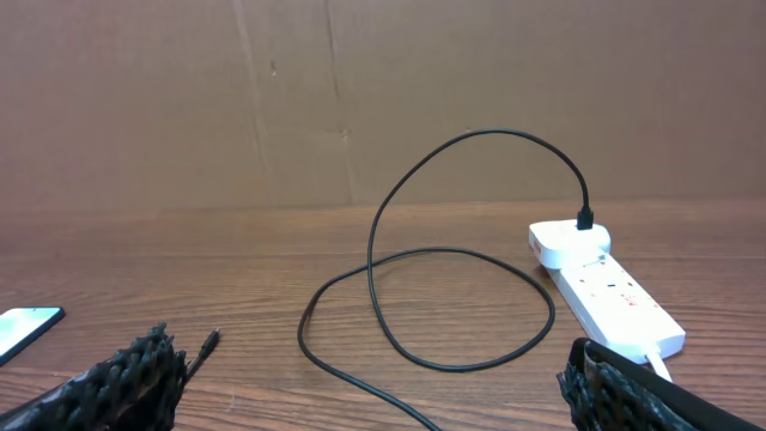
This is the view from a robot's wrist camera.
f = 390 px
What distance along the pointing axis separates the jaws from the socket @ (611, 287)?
Projected onto the approach axis, the distance from the fingertips to the socket @ (611, 287) comes to 8.7 inches.
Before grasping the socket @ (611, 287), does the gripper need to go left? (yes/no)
No.
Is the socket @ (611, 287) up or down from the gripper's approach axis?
In the end effector's frame, the vertical direction toward the socket @ (611, 287) is down.
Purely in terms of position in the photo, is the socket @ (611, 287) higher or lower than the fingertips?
The socket @ (611, 287) is higher in the photo.
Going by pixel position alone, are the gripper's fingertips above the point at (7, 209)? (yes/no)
No.
